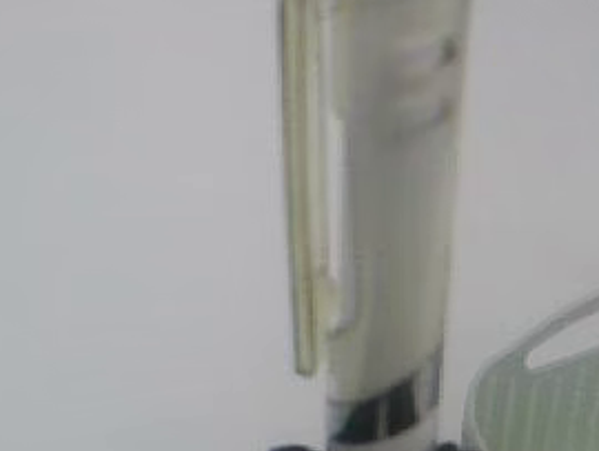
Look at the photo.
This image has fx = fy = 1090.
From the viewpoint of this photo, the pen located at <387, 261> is 99 millimetres away.
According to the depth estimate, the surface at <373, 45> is 88 millimetres from the camera.
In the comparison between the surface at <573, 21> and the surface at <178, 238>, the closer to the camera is the surface at <178, 238>.
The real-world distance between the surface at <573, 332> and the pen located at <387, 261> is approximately 410 millimetres.
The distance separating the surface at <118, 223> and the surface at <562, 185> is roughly 235 millimetres.
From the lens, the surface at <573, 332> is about 490 millimetres away.
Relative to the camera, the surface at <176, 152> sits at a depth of 580 millimetres.
